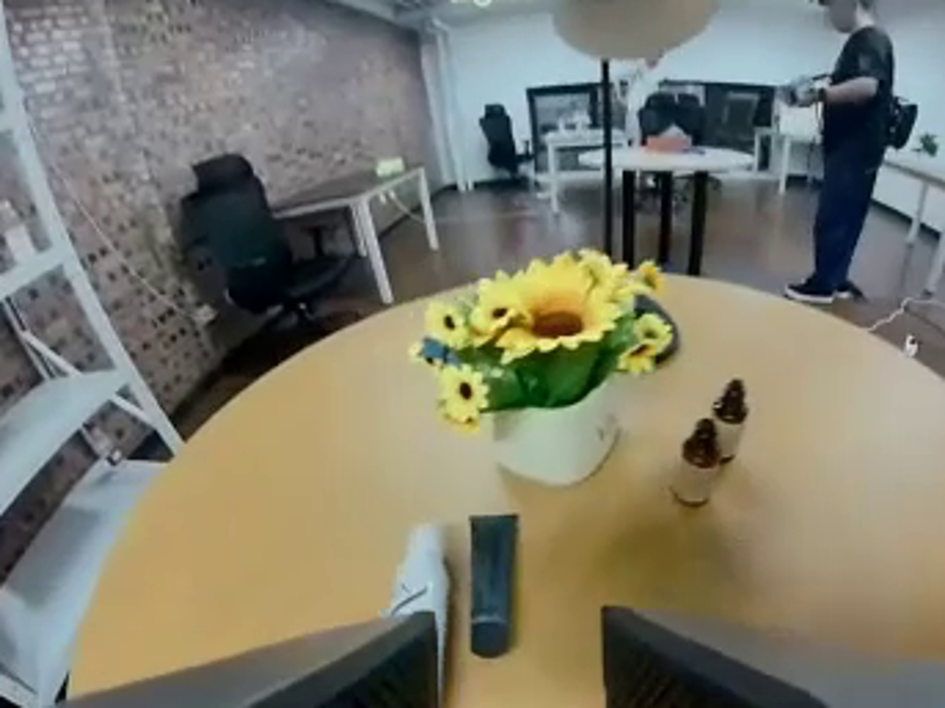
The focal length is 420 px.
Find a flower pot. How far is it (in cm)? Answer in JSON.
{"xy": [552, 447], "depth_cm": 33.9}
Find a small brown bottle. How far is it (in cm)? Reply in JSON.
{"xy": [701, 461], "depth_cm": 29.5}
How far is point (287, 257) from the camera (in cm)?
216.1
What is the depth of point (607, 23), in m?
0.303
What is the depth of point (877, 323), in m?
1.907
